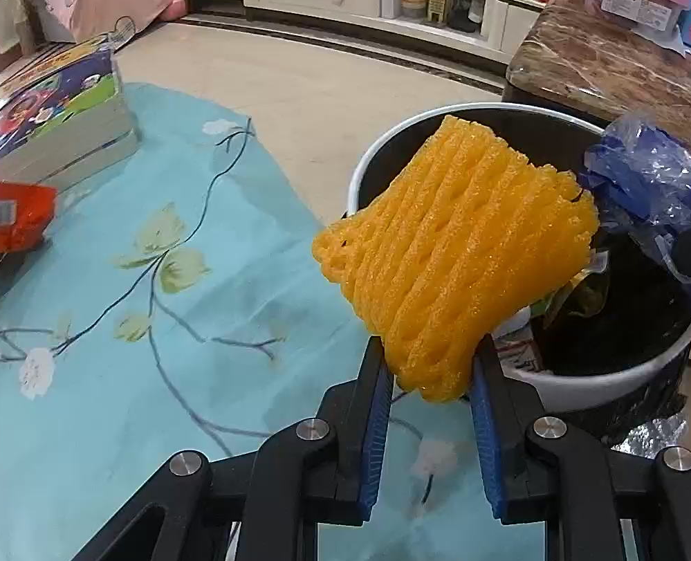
Please determine whether the point at <69, 337> is closer to the camera than the point at <72, 190>. True or false?
True.
Check: the point at <400, 328> nearer than 200 mm to camera? True or false?
True.
Quick sanity check: the point at <523, 395> more than 40 mm out from the camera? True or false?
True.
Estimate the distance between the camera and the point at <502, 454>. Roughly is fine. Reply in plain English.
Its depth is about 75 mm.
Let me know the depth of the point at <273, 212>. Roughly is fine. Reply in plain English.
Approximately 258 mm.
how far is the point at <502, 454> from the point at <72, 190> in real life
Roughly is fine. Reply in plain English.
I'd say 311 mm.
Let me know the depth of the point at <295, 447>. Roughly is fine. Reply in plain English.
The point at <295, 447> sits about 80 mm away.
The point at <400, 328> and the point at <295, 447>: distance? Roughly is fine. Reply in plain English.
Best guess: 43 mm.
